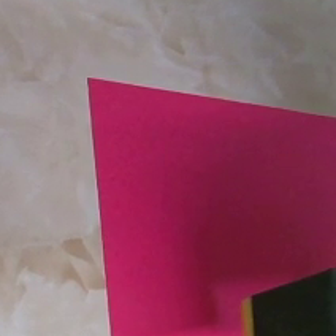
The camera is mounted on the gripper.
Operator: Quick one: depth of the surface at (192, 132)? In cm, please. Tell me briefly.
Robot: 29.6 centimetres.
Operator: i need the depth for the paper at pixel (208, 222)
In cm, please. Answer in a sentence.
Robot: It's roughly 29.0 centimetres from the lens.
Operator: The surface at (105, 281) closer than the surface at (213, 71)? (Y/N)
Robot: Y.
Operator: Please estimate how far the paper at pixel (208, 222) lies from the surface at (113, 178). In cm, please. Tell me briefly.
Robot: Around 5.4 centimetres.
